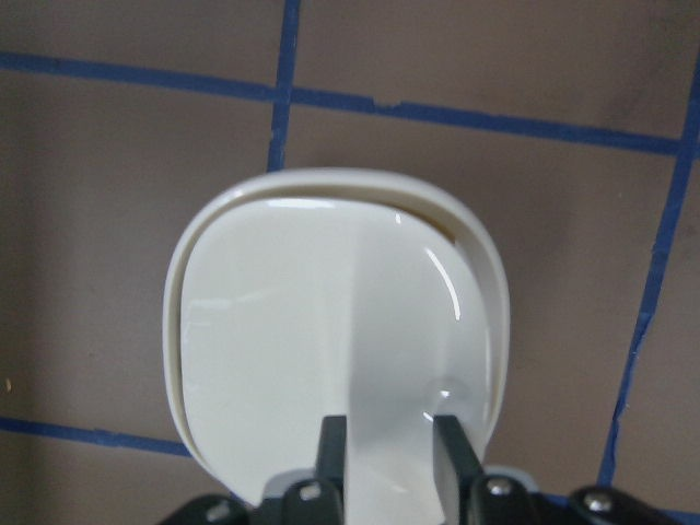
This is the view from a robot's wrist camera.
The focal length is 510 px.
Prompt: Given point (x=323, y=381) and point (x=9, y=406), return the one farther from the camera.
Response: point (x=9, y=406)

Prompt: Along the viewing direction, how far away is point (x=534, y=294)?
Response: 31.5cm

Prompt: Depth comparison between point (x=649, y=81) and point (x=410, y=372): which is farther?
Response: point (x=649, y=81)

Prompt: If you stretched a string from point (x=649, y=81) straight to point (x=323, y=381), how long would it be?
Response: 25.7cm

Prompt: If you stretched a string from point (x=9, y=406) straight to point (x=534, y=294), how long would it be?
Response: 35.6cm

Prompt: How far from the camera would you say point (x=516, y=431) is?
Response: 33.1cm

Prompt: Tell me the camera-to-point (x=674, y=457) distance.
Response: 33.0cm

